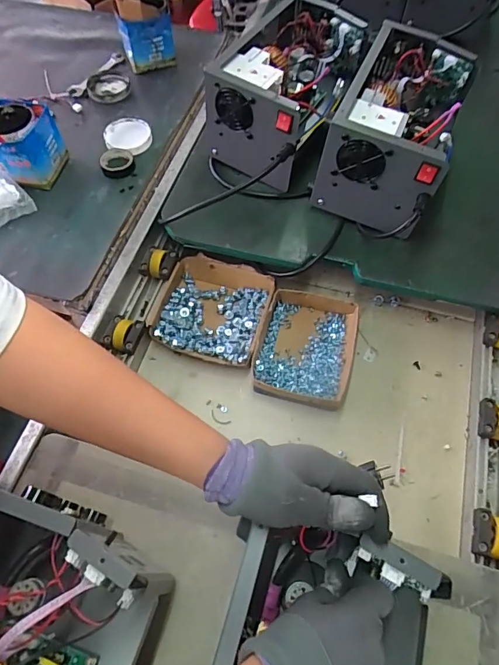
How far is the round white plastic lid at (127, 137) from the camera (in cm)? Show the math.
Edges: (102, 137), (153, 137)
Physical size ≈ 9.5 cm
Size in pixels = 153 - 102 = 51 px
Focal length ≈ 440 px
Depth = focal length × physical size / size in pixels = 440 × 9.5 / 51 = 82.0 cm
